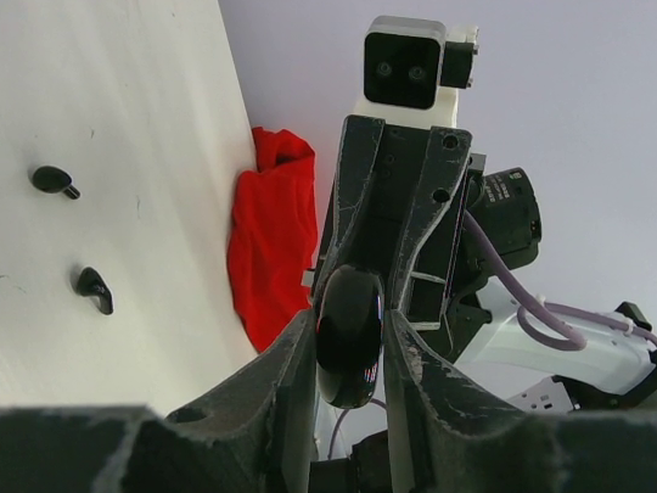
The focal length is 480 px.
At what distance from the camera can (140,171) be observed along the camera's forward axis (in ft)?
1.154

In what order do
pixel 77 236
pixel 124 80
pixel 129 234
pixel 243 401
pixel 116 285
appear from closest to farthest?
pixel 243 401
pixel 77 236
pixel 116 285
pixel 129 234
pixel 124 80

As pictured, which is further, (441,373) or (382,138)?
(382,138)

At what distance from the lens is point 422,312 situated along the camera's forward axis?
229 millimetres

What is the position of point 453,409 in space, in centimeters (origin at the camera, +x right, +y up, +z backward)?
(2.0, -2.6, -7.3)

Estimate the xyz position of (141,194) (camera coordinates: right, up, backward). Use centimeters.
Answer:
(-13.3, 3.7, -34.8)

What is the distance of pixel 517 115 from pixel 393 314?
0.659m

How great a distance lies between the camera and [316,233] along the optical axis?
2.267ft

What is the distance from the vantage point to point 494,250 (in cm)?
31.1

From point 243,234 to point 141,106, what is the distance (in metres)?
0.178

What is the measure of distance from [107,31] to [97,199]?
0.427ft

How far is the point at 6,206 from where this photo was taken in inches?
8.83

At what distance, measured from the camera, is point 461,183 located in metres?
0.240

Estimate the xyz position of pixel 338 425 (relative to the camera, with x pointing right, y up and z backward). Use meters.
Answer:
(0.020, -0.336, -0.884)

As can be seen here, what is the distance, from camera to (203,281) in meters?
0.430

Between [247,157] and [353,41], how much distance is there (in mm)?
233

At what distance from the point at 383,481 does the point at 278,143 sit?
1.475 ft

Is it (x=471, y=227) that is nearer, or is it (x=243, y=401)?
(x=243, y=401)

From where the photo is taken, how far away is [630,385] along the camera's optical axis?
1.334 feet

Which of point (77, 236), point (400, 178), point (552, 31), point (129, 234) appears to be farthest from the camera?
point (552, 31)

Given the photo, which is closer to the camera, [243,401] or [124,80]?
[243,401]

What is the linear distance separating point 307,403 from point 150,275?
265 mm

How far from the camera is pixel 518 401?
491 millimetres
